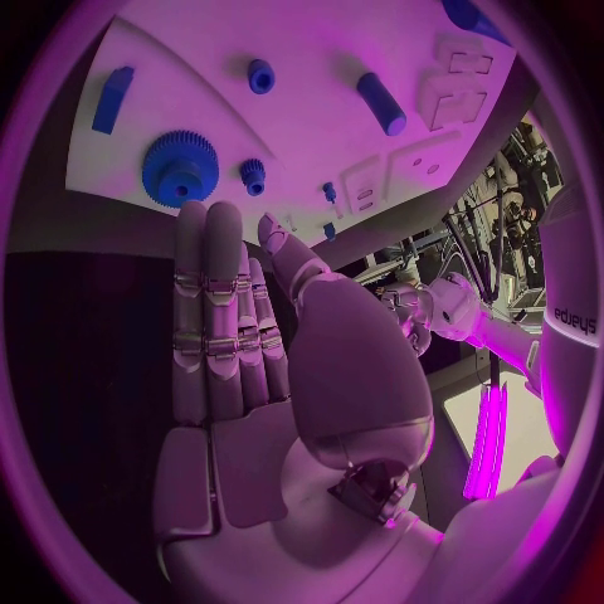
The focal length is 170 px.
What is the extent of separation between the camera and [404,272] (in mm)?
1493

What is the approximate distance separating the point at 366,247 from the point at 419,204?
0.734 ft

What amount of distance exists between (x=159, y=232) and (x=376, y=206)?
32.9 cm

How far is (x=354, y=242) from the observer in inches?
17.30

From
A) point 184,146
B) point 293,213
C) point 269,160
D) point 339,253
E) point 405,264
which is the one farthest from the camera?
point 405,264

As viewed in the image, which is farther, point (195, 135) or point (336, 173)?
point (336, 173)

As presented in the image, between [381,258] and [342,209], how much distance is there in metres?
1.558

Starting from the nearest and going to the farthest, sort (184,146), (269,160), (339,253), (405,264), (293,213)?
(184,146)
(269,160)
(293,213)
(339,253)
(405,264)

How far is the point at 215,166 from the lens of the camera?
10.4 centimetres

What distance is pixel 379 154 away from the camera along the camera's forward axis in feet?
0.502

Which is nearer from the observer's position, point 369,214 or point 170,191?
point 170,191

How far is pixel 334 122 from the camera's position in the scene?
0.345ft

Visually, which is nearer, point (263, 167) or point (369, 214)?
point (263, 167)

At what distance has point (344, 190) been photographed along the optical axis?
0.671ft

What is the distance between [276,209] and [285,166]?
0.208ft

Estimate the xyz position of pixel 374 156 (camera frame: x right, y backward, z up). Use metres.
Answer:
(0.088, -0.156, 0.134)

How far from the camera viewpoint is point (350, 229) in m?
0.351

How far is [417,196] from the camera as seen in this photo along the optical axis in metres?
0.280

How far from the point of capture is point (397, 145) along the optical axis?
0.471 feet

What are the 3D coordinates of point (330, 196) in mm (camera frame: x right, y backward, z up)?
(40, -189, 102)

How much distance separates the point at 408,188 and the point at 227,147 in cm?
27.8

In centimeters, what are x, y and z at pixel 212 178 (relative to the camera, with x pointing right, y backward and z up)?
(-6.7, -11.0, 7.8)

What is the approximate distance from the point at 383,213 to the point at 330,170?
0.214 m
